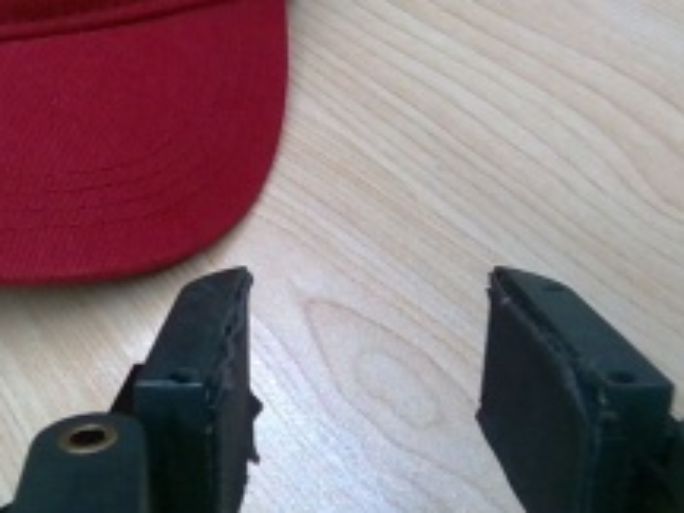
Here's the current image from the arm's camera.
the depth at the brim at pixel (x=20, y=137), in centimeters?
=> Approx. 18.6cm.
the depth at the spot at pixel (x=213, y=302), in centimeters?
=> Approx. 9.0cm.
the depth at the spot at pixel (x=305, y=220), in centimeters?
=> Approx. 19.1cm.
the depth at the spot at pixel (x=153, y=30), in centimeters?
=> Approx. 21.7cm.
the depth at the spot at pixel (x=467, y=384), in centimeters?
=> Approx. 16.0cm.
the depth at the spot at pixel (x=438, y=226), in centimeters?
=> Approx. 18.9cm.
